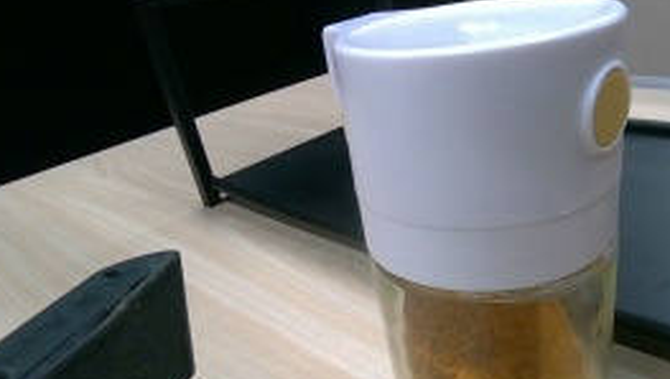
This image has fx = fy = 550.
What's the camera depth reading for the spot at (x=396, y=314)? Answer in a sentence.
From where the picture was taken, the spot at (x=396, y=314) is about 0.126 metres away.
Give the 3D distance separating the spot at (x=398, y=329) and the spot at (x=564, y=260). Answer in a sentence.
The Euclidean distance from the spot at (x=398, y=329) to the spot at (x=564, y=260) measures 0.043 metres.
Give me the difference in range between the spot at (x=205, y=270) and the spot at (x=630, y=303), the first being farther. Answer in a sentence.
How much farther the spot at (x=205, y=270) is than the spot at (x=630, y=303) from the camera: 0.103 metres.
depth from camera for the spot at (x=64, y=354)
Answer in a sentence.
The camera depth at the spot at (x=64, y=354) is 0.065 metres.
What's the depth of the spot at (x=564, y=260) in this frame? Answer in a sentence.
The camera's distance to the spot at (x=564, y=260) comes out to 0.106 metres.
What distance is the spot at (x=436, y=54) from the camera at? Answer in a sentence.
The range from the camera to the spot at (x=436, y=54) is 0.093 metres.
